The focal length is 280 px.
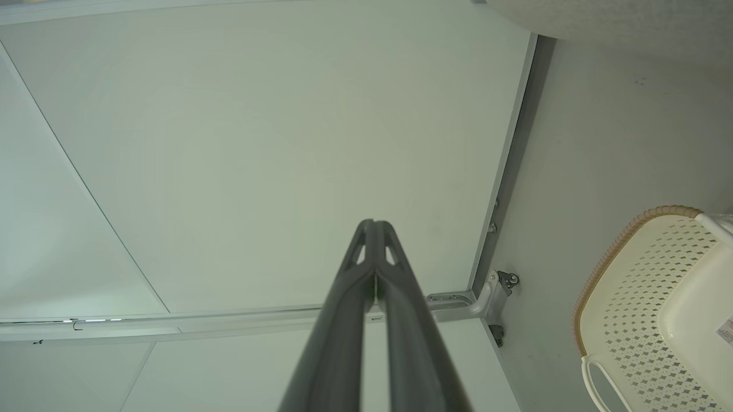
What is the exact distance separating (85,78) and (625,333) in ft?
3.83

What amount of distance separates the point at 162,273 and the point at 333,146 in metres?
0.75

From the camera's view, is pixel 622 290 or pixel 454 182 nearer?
pixel 622 290

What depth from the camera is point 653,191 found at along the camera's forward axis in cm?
44.8

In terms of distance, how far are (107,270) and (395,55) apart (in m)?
1.13

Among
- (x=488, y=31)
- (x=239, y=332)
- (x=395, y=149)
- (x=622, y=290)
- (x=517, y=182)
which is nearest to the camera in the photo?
(x=622, y=290)

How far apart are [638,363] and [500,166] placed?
52.9 cm

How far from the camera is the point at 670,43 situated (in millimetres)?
168

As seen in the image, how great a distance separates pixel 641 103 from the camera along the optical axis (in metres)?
0.46

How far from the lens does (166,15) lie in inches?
22.00

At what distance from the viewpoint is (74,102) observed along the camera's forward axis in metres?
0.63

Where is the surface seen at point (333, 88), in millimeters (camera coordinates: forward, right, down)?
(661, -75, -275)

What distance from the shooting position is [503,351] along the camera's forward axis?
98.3 centimetres

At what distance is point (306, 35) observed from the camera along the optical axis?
1.965ft

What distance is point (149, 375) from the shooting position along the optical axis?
0.85 metres

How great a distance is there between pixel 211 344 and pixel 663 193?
1214 mm

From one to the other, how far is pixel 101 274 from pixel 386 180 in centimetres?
102.4

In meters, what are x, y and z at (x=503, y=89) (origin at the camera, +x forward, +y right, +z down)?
(0.680, 0.336, -0.283)

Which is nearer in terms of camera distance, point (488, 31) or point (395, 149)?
point (488, 31)

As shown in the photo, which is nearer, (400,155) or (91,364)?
(400,155)

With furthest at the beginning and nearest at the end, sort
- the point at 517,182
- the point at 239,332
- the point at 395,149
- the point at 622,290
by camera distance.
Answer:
1. the point at 239,332
2. the point at 517,182
3. the point at 395,149
4. the point at 622,290

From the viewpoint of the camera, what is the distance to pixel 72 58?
0.58 meters

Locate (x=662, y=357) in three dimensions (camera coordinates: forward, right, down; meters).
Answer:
(0.400, 0.451, 0.232)
